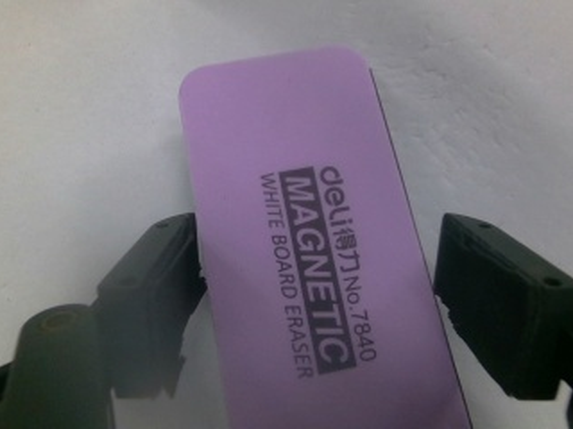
What distance is the spot at pixel (491, 299) from the camera at? A rough figure will do.
Answer:
Close to 7 cm.
So how far away from us is the spot at pixel (514, 213) in this picture? A rough figure will do.
Answer:
Somewhere near 12 cm.
Guess how far the spot at pixel (108, 197) is from the lens. A rough figure will do.
Answer:
12 cm.
The spot at pixel (403, 63) and the spot at pixel (305, 302): which of them is farther from the lens?
Answer:
The spot at pixel (403, 63) is further away.
Camera distance of the spot at pixel (85, 122)? A rough figure will do.
Answer:
12 cm, roughly.
